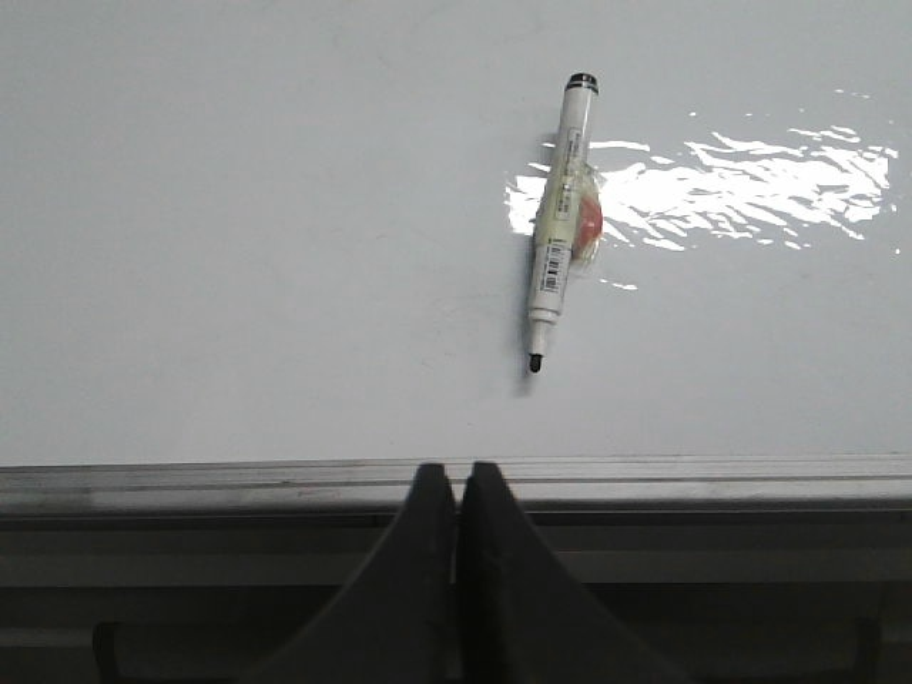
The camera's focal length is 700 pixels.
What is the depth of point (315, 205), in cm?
33.0
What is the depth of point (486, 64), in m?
0.36
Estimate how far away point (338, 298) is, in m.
0.32
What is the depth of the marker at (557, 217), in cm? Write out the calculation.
True size ≈ 13.6 cm
Edges: (532, 370), (581, 72)
Size in the image = √((581 − 532)² + (370 − 72)²) = 302 px
Distance = focal length × true size ÷ size in the image = 700 × 13.6 ÷ 302 = 31.5 cm
